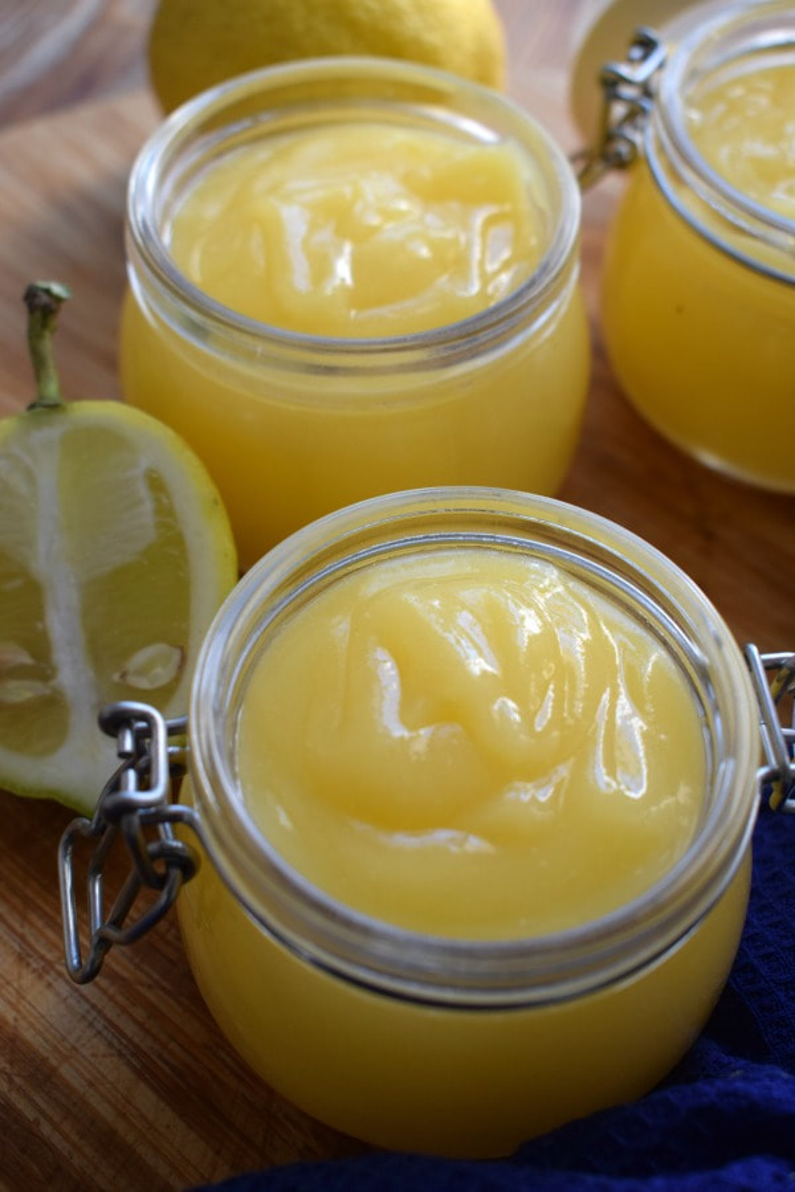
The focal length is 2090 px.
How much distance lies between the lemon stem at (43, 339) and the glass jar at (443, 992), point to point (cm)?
14.4 centimeters

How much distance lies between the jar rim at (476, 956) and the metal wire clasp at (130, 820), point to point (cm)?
5.0 centimeters

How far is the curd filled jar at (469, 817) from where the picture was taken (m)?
0.280 meters

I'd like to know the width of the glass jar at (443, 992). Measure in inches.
2.9 inches

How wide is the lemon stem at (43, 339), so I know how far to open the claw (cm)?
0.4 centimeters

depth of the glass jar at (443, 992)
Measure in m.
0.267 meters

